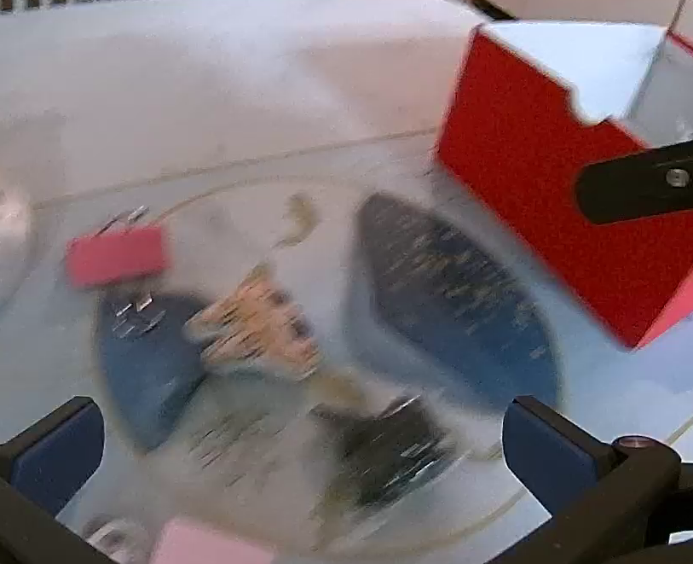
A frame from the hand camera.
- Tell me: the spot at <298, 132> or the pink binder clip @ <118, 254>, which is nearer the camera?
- the pink binder clip @ <118, 254>
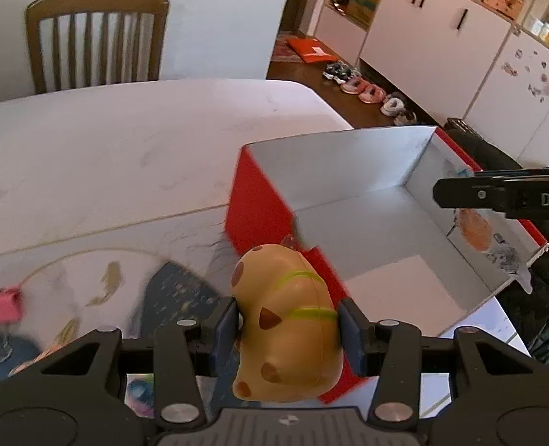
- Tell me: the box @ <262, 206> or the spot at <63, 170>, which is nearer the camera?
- the box @ <262, 206>
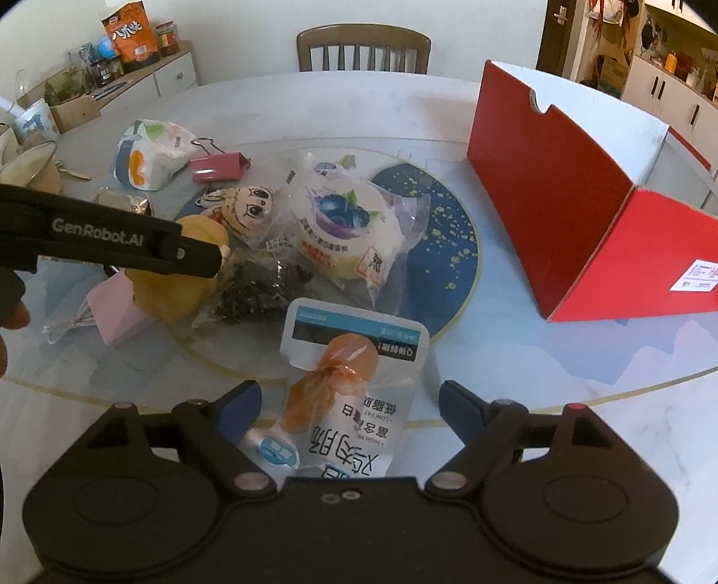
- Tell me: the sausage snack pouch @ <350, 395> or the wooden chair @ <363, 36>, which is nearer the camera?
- the sausage snack pouch
